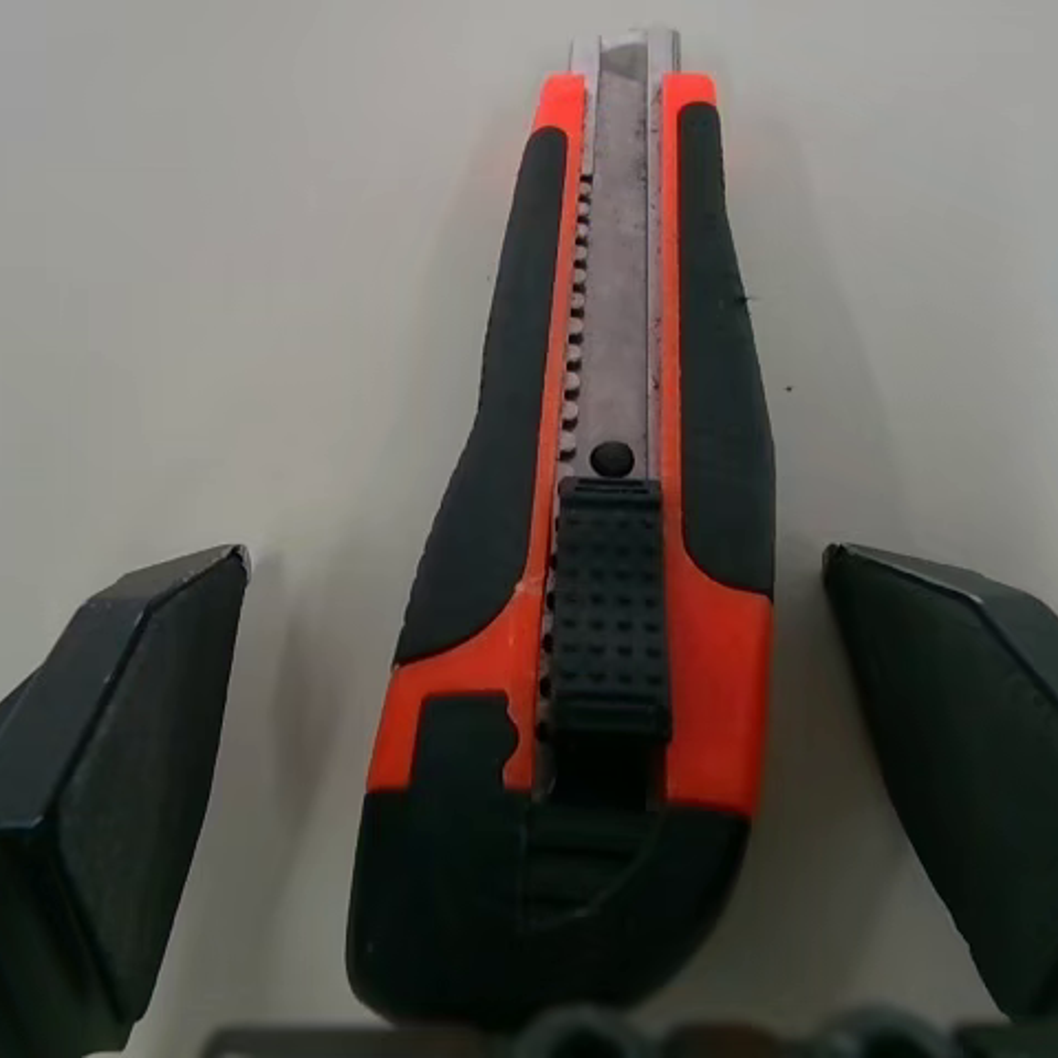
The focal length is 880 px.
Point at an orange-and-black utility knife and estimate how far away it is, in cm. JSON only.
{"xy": [565, 776], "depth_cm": 7.5}
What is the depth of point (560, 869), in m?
0.068
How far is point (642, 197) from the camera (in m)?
0.114
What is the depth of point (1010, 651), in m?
0.068
